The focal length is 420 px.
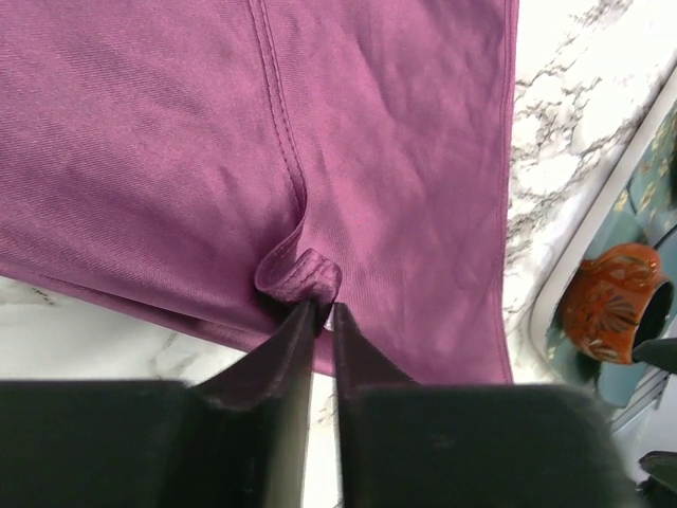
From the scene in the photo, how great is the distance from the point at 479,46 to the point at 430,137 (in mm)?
53

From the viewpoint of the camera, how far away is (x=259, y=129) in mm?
151

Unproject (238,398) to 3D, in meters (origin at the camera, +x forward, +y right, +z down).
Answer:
(0.038, -0.010, 0.013)

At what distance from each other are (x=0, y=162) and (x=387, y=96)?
14.0 cm

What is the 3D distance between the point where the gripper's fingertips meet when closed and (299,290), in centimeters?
1.3

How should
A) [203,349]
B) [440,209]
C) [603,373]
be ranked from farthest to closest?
[603,373] > [440,209] > [203,349]

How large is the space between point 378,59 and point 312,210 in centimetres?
6.9

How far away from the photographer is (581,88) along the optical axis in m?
0.275

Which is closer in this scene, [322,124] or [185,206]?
[185,206]

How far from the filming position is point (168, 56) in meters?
0.127

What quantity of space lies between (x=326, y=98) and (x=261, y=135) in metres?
0.032

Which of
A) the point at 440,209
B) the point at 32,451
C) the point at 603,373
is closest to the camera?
the point at 32,451

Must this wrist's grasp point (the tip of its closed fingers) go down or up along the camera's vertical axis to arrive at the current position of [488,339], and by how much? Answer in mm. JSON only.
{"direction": "down", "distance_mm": 37}

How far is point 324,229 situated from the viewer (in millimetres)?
181

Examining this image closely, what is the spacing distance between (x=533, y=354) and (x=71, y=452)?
379 millimetres

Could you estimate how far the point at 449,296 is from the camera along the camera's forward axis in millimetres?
250

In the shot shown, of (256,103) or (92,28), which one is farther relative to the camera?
(256,103)

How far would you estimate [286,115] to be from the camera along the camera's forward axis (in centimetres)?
15.5

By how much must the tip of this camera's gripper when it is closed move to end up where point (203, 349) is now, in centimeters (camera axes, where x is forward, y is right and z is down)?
(1.5, -4.8, 1.7)

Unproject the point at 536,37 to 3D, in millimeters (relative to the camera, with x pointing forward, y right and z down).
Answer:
(233, 111, -126)

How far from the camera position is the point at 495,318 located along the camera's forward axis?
28.9 cm

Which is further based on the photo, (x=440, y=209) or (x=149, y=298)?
(x=440, y=209)

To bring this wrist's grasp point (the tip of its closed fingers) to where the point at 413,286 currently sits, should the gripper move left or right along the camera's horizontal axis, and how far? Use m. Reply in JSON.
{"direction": "right", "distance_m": 0.046}

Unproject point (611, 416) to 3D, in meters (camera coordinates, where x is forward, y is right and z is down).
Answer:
(0.536, 0.354, 0.206)

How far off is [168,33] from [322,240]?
0.309ft

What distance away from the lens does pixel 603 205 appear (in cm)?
32.5

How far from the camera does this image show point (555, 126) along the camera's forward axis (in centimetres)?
27.0
